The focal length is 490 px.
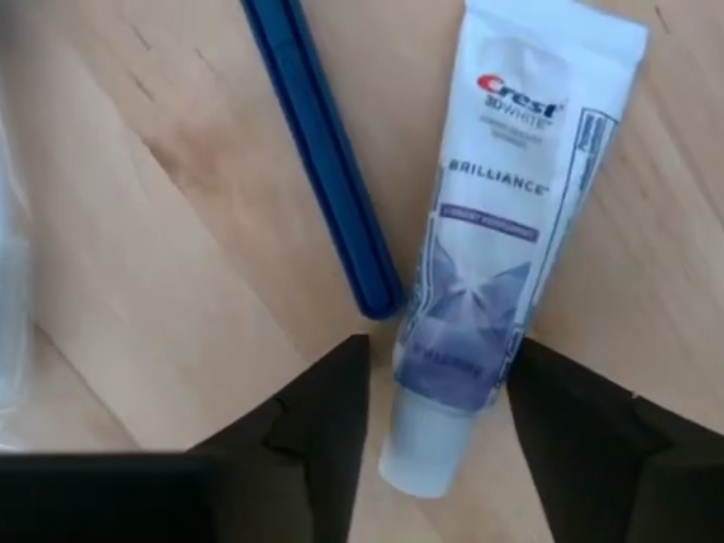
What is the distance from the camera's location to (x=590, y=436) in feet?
0.22

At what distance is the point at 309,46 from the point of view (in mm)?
92

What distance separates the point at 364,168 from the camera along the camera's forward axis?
103mm

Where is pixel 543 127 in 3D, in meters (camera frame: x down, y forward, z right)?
(-0.025, 0.081, 0.031)

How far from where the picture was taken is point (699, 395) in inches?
4.15

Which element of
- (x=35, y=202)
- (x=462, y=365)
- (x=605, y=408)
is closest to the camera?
(x=605, y=408)

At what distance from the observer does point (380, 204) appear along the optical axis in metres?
0.10

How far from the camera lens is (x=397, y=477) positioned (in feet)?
0.33

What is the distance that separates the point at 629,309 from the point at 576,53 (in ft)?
0.18

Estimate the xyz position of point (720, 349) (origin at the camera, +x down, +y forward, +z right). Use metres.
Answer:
(0.017, 0.103, 0.080)

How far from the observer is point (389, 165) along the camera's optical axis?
10.2 centimetres

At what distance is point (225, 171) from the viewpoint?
0.344 ft

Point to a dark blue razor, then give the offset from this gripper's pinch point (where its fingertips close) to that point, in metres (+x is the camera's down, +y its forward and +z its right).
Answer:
(325, 166), offset (-0.040, -0.014, -0.025)

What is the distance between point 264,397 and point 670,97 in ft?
0.35

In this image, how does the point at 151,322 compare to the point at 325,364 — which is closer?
the point at 325,364

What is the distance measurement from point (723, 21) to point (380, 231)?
81 mm

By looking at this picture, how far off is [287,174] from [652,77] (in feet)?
0.26

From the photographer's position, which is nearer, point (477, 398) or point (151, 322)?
point (477, 398)

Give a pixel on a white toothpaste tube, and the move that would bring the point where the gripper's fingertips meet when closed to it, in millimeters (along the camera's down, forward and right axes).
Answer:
(490, 258), offset (-22, -25, 5)
